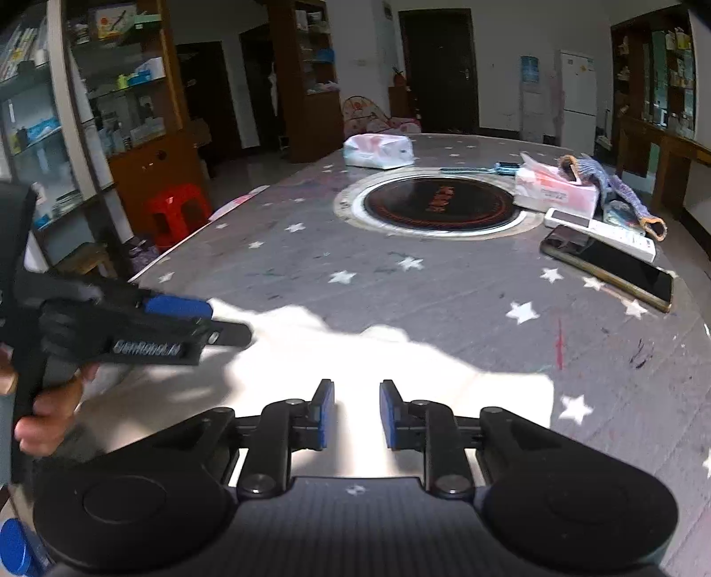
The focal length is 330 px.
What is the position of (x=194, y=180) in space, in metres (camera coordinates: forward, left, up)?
(1.990, 1.125, 0.890)

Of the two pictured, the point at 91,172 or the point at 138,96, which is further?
the point at 138,96

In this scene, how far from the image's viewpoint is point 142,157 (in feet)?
5.124

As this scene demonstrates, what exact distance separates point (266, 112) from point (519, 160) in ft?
14.423

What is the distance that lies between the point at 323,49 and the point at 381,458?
14.430ft

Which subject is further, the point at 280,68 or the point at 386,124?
the point at 386,124

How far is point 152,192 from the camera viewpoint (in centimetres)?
167.8

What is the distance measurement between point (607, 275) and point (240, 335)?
0.327 m

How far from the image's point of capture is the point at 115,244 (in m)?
1.275

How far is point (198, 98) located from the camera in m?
3.485

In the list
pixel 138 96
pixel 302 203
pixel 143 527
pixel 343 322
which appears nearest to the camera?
pixel 143 527

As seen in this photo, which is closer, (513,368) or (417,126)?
(513,368)

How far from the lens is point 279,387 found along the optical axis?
0.661ft

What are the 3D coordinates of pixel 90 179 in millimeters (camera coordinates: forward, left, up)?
(1057, 1210, 586)

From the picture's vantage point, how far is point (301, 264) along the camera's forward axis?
341 millimetres

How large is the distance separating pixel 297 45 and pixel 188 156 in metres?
2.028

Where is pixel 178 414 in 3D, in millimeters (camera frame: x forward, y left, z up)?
(189, 118, -71)

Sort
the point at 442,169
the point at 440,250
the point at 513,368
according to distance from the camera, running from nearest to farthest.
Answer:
the point at 513,368 → the point at 440,250 → the point at 442,169

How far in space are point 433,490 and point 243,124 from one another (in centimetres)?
519.0

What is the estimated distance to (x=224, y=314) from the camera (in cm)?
27.1

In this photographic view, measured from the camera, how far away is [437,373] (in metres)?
0.184

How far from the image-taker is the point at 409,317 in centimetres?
25.5

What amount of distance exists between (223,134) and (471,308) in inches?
193.58
